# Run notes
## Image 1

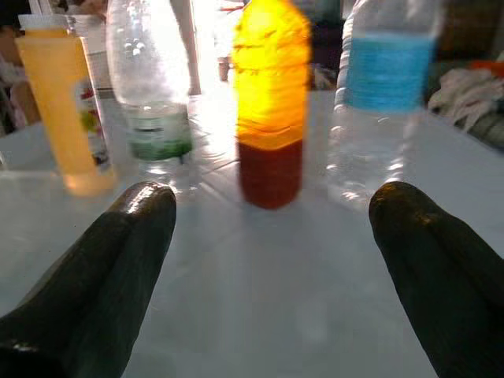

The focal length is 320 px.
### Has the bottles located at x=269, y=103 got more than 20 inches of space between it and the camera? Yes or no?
No.

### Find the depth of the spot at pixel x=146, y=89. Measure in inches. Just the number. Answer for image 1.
10.7

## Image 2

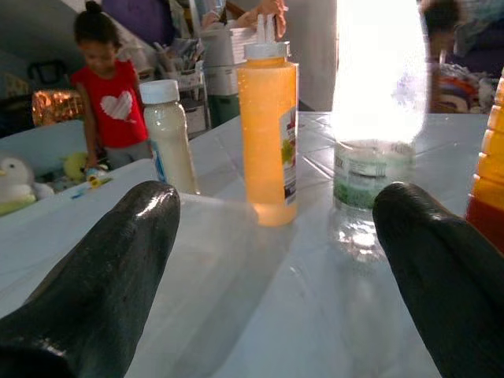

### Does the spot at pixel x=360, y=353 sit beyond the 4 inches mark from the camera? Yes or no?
Yes.

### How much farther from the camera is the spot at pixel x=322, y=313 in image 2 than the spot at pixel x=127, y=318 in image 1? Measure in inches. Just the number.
5.7

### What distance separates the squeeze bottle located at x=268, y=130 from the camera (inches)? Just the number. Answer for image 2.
10.5

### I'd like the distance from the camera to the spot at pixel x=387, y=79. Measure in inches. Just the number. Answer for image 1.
9.3

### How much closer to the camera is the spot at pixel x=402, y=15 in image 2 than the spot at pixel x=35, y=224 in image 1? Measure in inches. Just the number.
5.0

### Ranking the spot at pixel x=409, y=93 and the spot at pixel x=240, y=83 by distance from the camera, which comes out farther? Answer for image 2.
spot at pixel x=240, y=83

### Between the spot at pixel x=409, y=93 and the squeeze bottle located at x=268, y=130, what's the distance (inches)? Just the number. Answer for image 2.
4.5

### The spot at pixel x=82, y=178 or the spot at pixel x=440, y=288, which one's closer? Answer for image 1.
spot at pixel x=440, y=288

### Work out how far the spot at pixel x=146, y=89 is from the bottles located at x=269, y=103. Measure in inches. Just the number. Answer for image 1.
4.2

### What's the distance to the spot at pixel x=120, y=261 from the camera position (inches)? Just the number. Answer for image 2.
2.5

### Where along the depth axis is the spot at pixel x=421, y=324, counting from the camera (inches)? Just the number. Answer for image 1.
3.0

